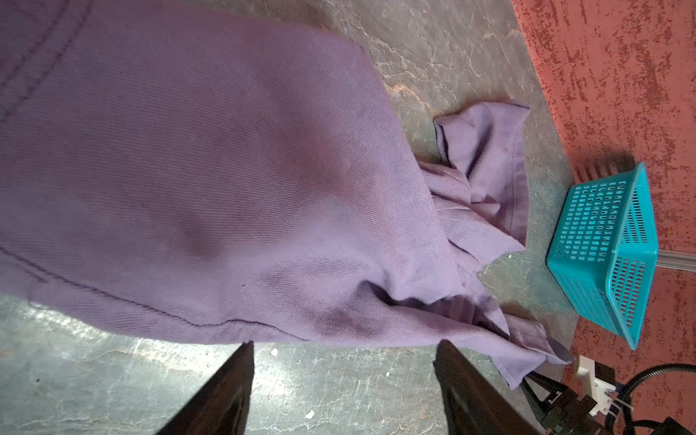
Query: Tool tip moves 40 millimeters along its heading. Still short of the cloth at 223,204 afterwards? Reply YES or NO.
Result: YES.
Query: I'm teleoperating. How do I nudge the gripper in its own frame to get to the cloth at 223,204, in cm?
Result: Left: 7.1 centimeters / up: 2.9 centimeters / forward: 6.8 centimeters.
